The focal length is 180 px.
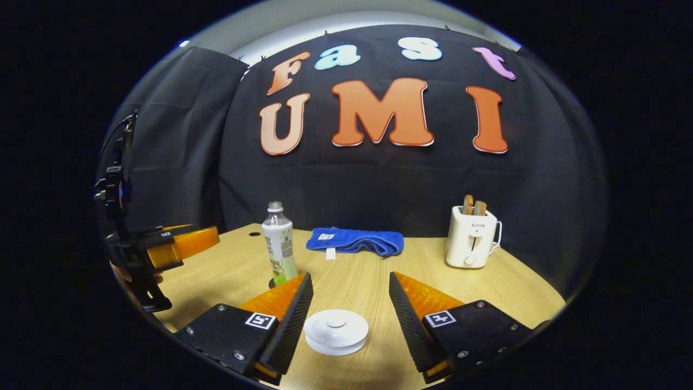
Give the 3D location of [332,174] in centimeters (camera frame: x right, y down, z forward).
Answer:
(-6.2, -11.7, 67.9)

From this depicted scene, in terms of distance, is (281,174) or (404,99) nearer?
(404,99)

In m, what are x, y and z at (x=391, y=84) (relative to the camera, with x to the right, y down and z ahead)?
(0.172, -0.518, 0.522)

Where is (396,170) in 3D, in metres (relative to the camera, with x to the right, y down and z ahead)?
(0.174, -0.118, 0.595)

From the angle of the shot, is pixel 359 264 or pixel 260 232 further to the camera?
pixel 260 232

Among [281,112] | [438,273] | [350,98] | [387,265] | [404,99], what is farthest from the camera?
[281,112]

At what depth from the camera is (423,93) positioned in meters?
0.484

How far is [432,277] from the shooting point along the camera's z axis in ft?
1.200

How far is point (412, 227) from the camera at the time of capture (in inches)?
24.65

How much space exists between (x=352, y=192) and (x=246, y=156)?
0.656 metres

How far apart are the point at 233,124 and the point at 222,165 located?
1.056 feet

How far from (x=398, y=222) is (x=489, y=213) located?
34.6cm

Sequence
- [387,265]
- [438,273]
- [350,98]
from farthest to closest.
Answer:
1. [350,98]
2. [387,265]
3. [438,273]

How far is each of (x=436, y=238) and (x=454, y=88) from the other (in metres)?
0.691

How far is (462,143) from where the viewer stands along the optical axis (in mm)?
475

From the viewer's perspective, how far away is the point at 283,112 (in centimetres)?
70.7

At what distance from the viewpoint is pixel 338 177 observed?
675 mm

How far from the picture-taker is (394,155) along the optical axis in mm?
585

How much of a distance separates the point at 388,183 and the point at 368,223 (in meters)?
0.196

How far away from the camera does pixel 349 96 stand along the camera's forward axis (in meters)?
0.593

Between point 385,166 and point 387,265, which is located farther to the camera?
point 385,166

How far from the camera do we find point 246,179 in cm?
83.0

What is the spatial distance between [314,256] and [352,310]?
278 mm
